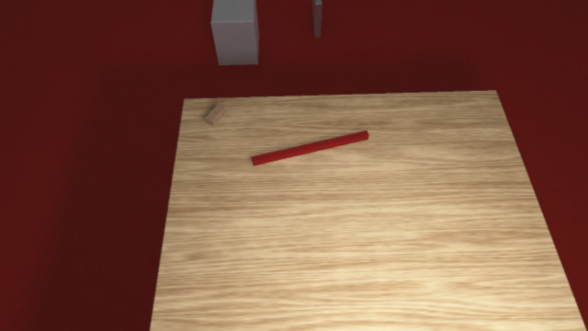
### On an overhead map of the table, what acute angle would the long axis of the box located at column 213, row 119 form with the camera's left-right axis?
59 deg.

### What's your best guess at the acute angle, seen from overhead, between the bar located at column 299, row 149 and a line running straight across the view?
16 deg.

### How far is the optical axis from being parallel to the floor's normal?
35 deg.

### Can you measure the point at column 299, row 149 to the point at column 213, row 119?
0.20 m.

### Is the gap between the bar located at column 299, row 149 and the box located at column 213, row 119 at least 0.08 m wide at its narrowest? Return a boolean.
True

